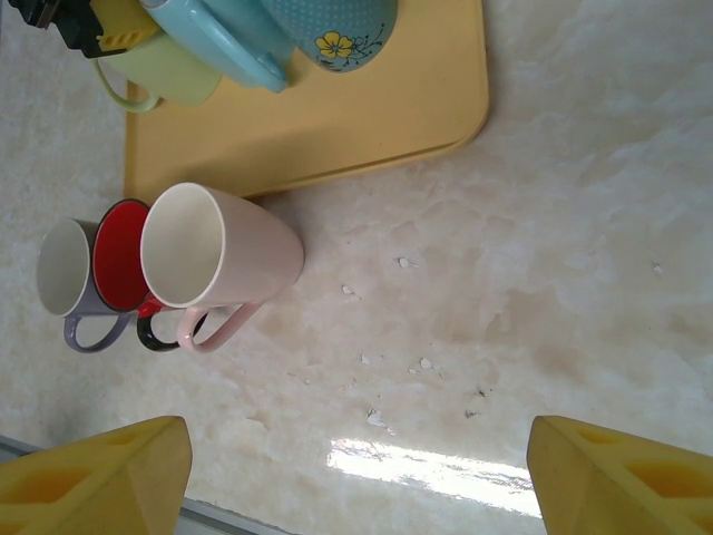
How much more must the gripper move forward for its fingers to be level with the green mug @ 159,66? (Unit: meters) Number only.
0.347
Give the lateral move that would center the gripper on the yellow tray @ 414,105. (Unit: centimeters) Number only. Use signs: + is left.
-4.3
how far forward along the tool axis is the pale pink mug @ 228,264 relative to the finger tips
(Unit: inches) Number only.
7.0
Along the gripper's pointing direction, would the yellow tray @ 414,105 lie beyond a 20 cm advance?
yes
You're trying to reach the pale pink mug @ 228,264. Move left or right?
left
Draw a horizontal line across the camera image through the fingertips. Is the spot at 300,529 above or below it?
below
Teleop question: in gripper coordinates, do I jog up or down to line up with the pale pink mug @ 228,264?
down
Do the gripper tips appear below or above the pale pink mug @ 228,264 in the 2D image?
below
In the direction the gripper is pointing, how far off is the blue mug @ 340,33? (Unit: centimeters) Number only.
28.1
